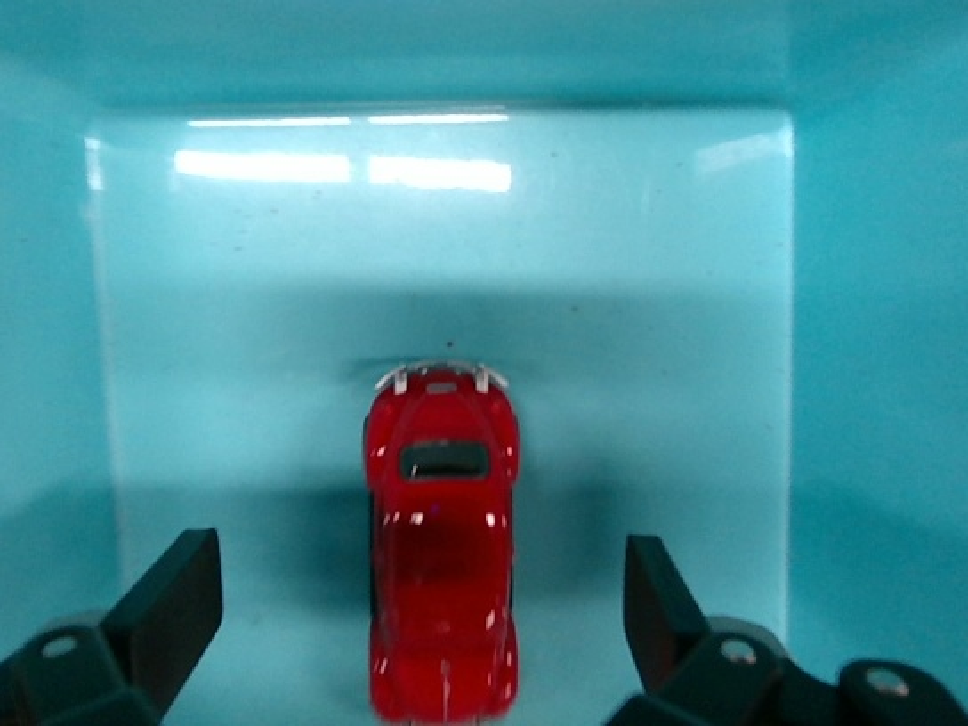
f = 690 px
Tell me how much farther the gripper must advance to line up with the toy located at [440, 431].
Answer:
3.2 cm
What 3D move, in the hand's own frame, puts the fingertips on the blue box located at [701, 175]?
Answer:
8.5 cm right; 9.3 cm up; 6.8 cm forward
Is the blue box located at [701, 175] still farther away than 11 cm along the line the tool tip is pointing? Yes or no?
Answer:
no
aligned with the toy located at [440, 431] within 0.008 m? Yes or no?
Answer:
no
